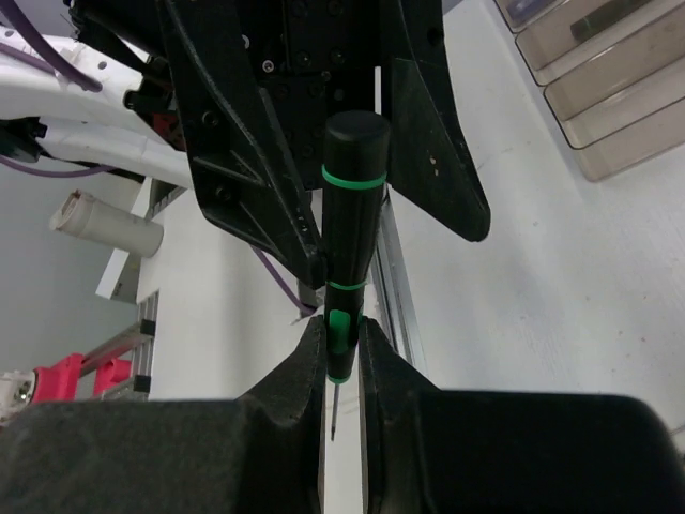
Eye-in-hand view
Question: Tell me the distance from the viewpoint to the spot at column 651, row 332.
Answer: 12.4 inches

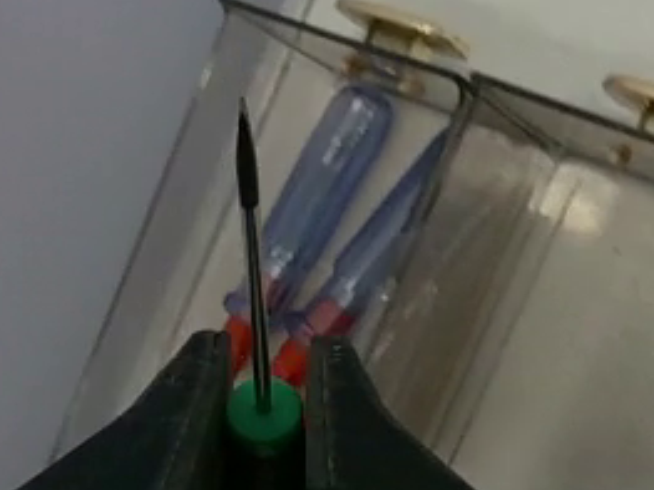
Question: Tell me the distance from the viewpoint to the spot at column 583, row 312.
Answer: 10.2 inches

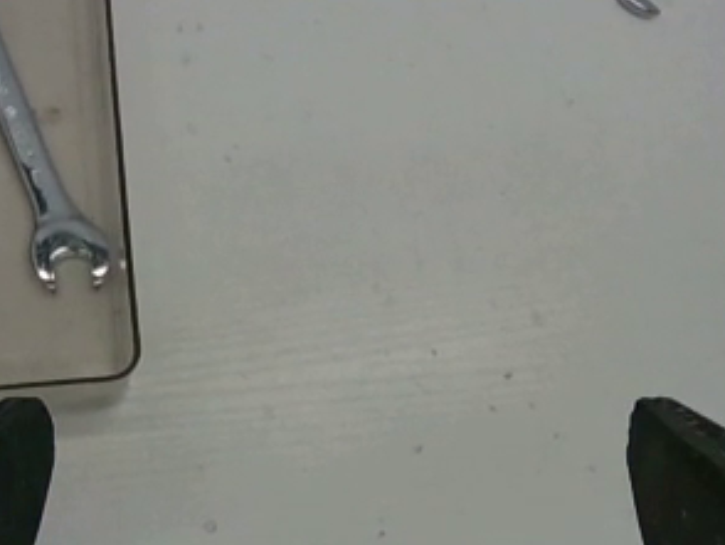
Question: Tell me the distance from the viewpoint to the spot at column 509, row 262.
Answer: 16.0 inches

